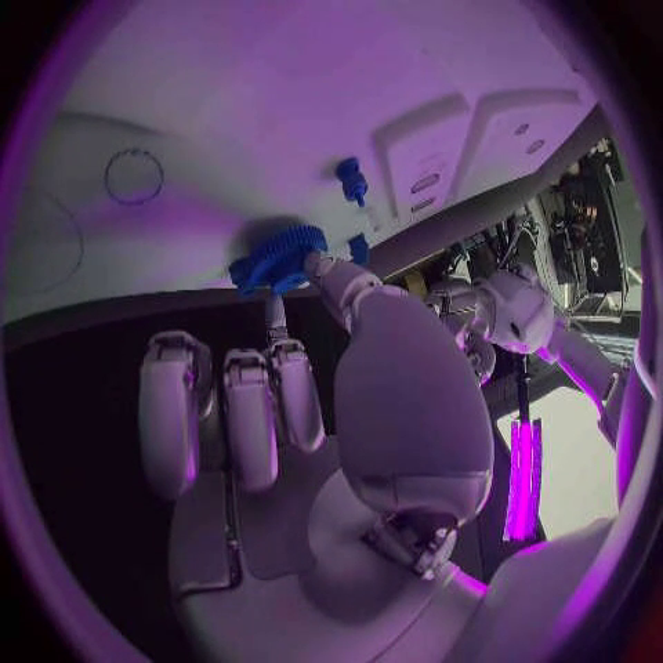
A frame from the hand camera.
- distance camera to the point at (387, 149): 3.1 inches
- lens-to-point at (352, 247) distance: 7.6 inches
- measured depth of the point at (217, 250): 4.4 inches
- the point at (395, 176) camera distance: 4.0 inches
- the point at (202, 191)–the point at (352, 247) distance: 6.1 inches
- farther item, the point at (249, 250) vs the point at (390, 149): the point at (249, 250)
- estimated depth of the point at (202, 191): 2.5 inches
